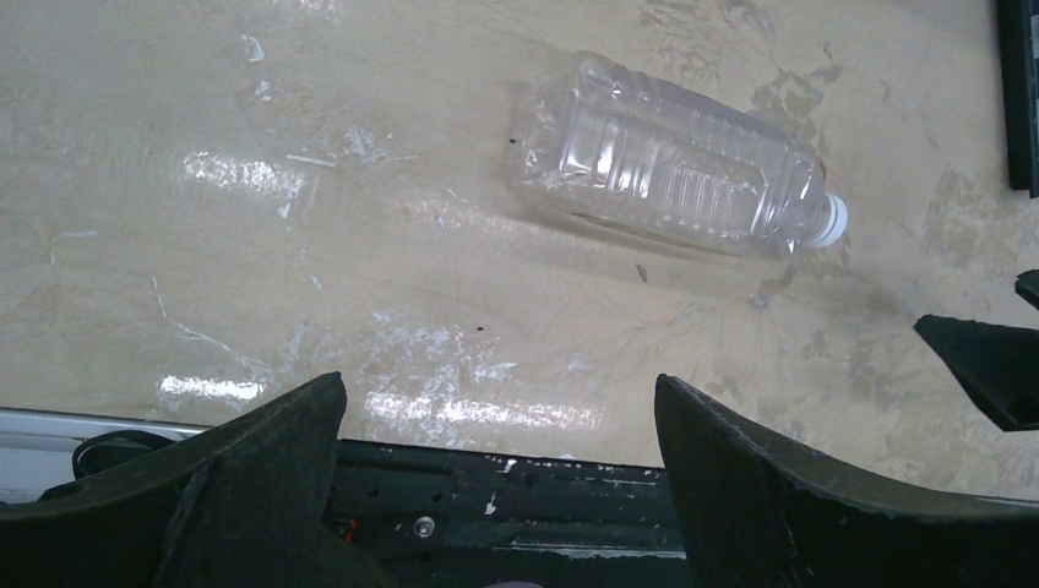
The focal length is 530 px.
1. Okay, and how long is the bottle at (640, 156)? In centimetres, please. Use a full sentence.
The length of the bottle at (640, 156) is about 23.2 cm.
2. In this image, is the bottle at (640, 156) narrower than 4 cm? (Y/N)
N
3. From the camera, how far is the bottle at (640, 156)? In centimetres, please. Use a full sentence.
From the viewpoint of this photo, the bottle at (640, 156) is 28.0 cm away.
